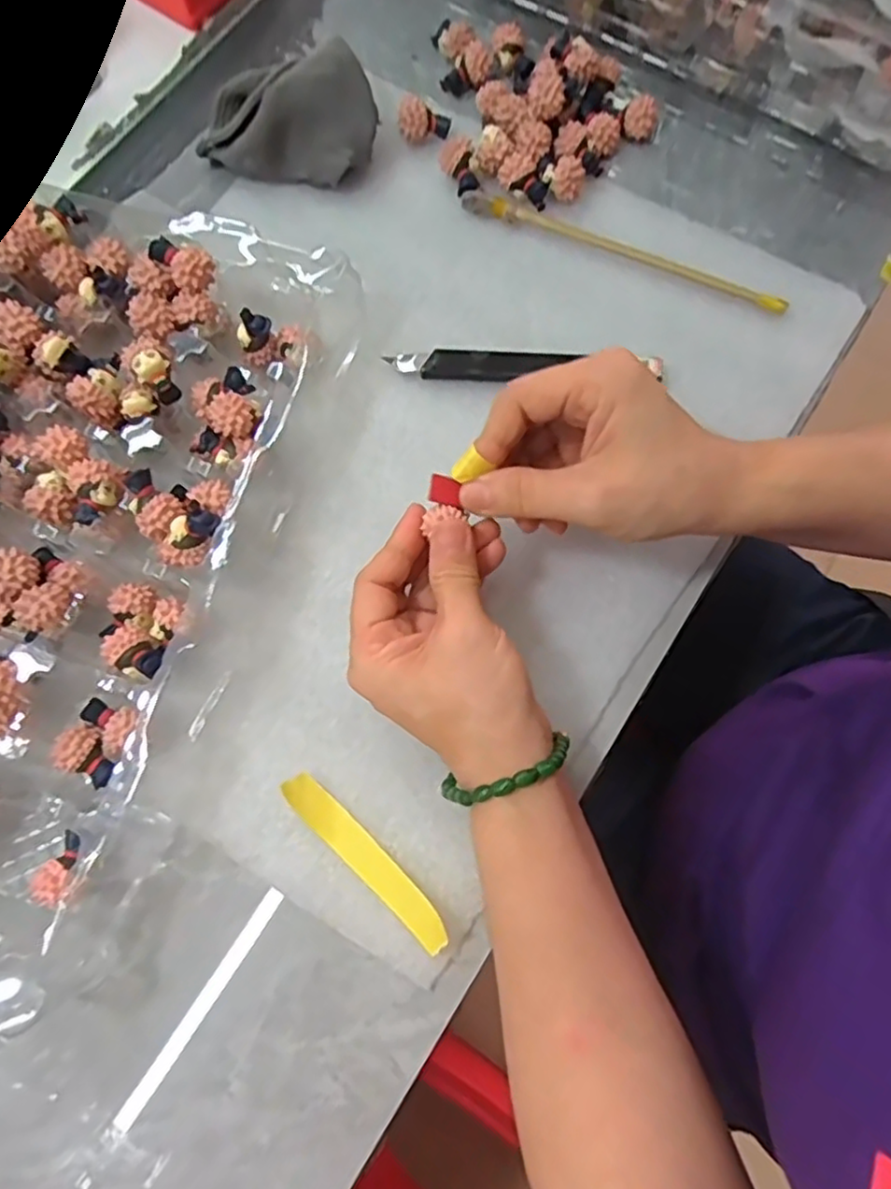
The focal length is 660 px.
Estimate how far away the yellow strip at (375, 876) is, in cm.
28.1
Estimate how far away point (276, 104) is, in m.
0.346
